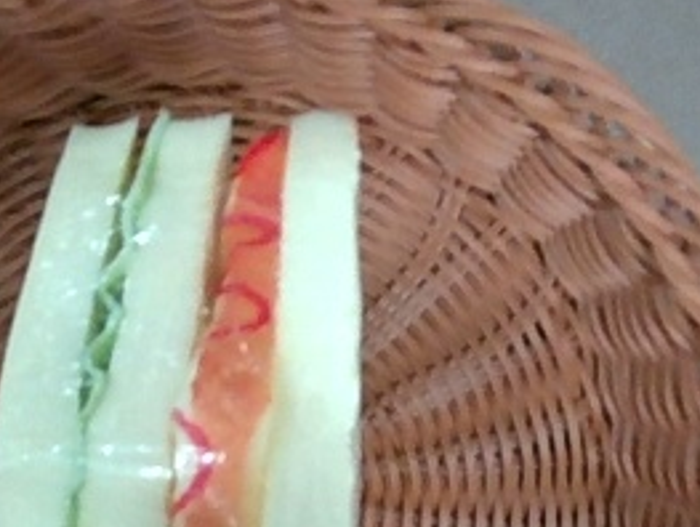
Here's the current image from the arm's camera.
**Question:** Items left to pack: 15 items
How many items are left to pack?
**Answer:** 15 items

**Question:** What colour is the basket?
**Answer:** The basket is an orange-brown colour.

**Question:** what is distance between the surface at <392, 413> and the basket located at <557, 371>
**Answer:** 4.5 cm

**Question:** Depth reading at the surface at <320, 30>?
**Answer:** 23.0 cm

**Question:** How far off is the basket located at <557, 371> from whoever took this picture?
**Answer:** 27.6 cm

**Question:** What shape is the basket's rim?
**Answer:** The visible part of the rim is curved, as if the basket is round.

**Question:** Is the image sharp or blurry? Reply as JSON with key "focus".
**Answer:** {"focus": "blurry"}

